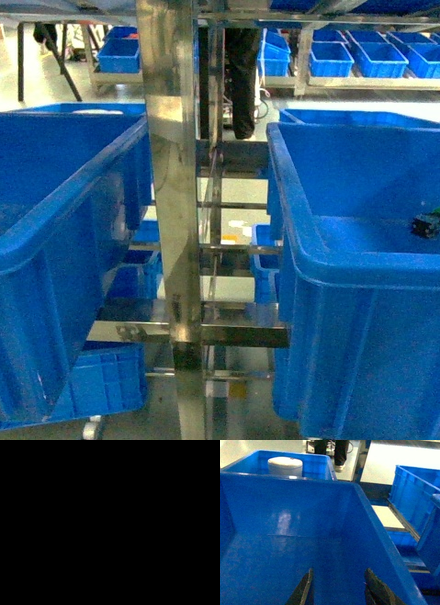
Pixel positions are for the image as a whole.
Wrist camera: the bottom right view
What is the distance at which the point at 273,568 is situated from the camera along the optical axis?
43.2 centimetres

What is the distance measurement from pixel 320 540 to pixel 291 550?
8.9cm

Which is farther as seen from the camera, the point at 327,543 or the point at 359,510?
the point at 327,543

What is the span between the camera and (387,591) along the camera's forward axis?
78 mm

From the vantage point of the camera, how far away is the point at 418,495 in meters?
0.70

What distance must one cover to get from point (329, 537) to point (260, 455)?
1.725 ft

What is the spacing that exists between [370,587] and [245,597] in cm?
35.3

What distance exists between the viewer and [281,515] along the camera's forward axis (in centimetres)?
50.6

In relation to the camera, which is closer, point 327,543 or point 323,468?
point 327,543

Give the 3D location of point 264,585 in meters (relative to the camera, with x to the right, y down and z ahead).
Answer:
(-0.141, 0.135, 0.391)

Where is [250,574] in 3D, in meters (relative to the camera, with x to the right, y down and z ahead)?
(-0.178, 0.118, 0.409)

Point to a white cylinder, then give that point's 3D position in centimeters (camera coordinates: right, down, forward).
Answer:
[285,465], at (-17.4, -22.0, 74.9)

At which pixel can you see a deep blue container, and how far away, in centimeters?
(285, 556), 46.8 centimeters

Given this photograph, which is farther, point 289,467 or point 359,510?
point 289,467

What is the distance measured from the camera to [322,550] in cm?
50.5

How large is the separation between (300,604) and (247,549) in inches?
17.75

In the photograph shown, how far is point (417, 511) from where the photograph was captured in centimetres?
70.1

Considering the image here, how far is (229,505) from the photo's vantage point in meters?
0.48

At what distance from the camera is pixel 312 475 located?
2.885 ft
